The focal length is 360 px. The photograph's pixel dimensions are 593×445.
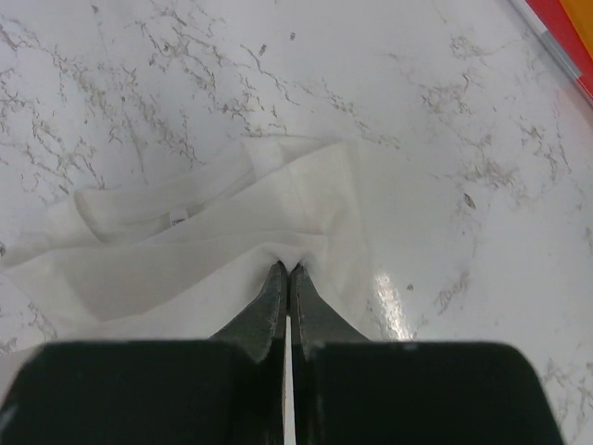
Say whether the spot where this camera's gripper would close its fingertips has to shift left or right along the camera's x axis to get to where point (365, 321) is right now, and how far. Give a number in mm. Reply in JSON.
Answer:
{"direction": "right", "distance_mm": 56}

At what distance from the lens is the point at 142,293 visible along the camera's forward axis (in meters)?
0.289

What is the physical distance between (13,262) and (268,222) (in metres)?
0.215

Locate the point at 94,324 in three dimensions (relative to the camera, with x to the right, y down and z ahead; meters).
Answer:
(-0.162, 0.081, 0.290)

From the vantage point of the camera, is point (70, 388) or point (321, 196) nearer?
point (70, 388)

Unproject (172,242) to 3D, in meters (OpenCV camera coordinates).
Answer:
(-0.098, 0.015, 0.290)

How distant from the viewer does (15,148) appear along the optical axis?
11.88 inches

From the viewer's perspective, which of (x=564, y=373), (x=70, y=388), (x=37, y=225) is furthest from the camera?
(x=37, y=225)

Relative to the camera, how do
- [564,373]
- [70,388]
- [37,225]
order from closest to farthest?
[70,388], [564,373], [37,225]

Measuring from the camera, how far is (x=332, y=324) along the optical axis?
8.7 centimetres

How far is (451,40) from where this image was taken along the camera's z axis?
28.5 cm

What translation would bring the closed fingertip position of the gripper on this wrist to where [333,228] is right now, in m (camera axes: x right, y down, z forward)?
(0.032, -0.017, 0.134)

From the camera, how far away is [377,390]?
0.031 m

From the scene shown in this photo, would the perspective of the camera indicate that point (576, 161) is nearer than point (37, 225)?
Yes

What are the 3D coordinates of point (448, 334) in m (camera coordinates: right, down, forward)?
(0.118, 0.085, 0.275)

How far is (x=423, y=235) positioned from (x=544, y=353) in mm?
126

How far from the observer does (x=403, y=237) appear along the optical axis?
0.919 feet

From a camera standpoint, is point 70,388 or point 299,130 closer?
point 70,388

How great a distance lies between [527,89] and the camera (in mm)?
280

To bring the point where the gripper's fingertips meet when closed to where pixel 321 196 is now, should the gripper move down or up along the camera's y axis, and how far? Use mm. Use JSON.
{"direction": "up", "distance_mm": 42}

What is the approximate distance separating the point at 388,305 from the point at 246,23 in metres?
0.254

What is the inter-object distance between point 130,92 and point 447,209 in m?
0.273

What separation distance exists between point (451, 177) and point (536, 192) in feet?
0.213

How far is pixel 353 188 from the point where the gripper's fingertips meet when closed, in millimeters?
150

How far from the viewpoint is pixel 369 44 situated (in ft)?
0.947

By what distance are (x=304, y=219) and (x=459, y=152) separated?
0.131m

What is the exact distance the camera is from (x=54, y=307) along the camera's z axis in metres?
0.291
